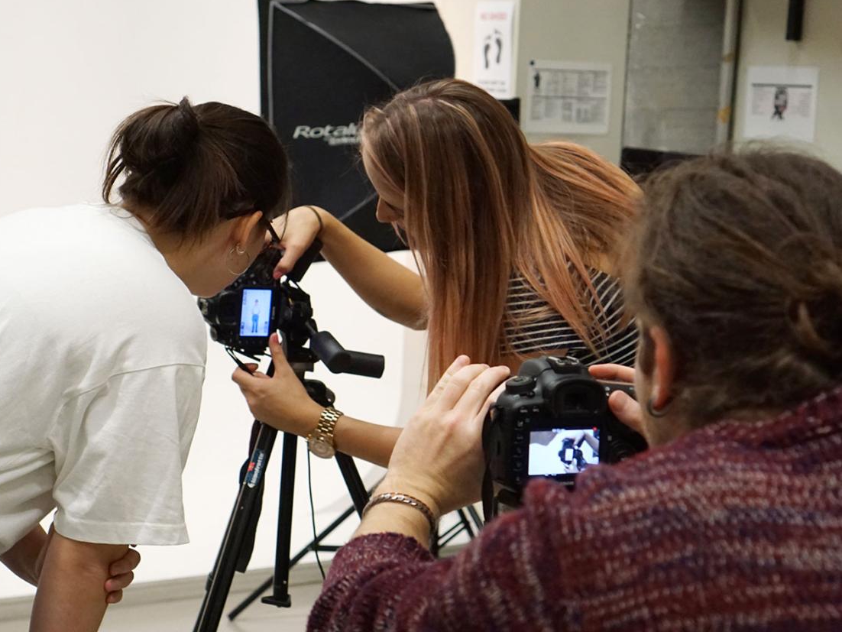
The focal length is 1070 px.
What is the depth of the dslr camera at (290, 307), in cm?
172.4
